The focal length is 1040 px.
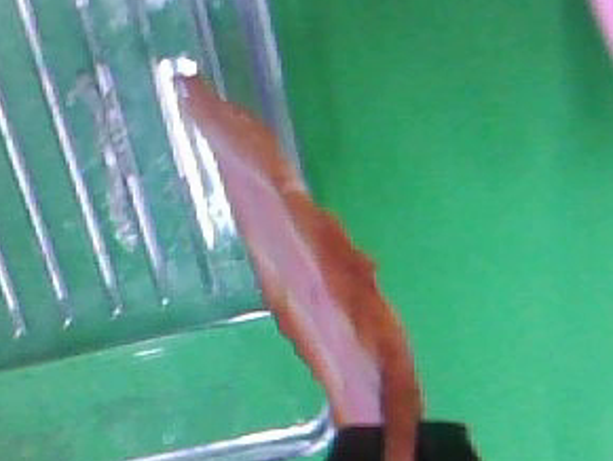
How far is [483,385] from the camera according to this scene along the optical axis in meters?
0.247

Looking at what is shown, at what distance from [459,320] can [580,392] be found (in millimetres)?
36

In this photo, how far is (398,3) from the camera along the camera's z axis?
0.211 m

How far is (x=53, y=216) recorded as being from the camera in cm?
23.0

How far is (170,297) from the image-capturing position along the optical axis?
0.237 metres

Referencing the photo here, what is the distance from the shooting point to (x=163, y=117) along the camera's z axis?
221 mm

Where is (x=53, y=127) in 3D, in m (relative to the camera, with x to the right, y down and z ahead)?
(-0.052, -0.021, 0.222)

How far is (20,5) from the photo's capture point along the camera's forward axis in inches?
8.35

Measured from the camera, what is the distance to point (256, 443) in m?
0.198

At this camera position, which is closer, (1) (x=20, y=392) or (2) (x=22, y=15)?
(2) (x=22, y=15)

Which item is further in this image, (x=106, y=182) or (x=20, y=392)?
(x=20, y=392)

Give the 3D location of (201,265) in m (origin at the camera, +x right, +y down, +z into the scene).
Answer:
(-0.023, 0.008, 0.234)

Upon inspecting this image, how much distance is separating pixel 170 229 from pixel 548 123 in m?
0.085

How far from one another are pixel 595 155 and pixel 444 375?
63 mm

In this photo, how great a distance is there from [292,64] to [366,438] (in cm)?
11.9

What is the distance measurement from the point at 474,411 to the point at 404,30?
94 millimetres

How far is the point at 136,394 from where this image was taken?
0.248 meters

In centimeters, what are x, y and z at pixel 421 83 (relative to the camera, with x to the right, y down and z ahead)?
(2.4, -3.1, 21.7)

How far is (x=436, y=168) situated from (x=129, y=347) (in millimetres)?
81

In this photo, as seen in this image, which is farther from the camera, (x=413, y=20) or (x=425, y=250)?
(x=425, y=250)

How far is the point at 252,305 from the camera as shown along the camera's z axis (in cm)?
23.7
